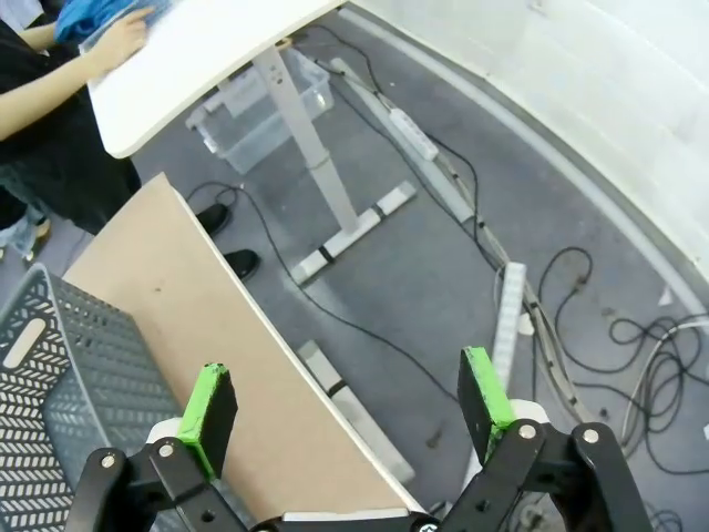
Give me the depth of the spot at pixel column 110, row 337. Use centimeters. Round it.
The spot at pixel column 110, row 337 sits about 31 centimetres away.
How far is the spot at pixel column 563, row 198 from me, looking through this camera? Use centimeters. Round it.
124 centimetres, roughly.
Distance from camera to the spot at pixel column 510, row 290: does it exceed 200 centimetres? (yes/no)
No
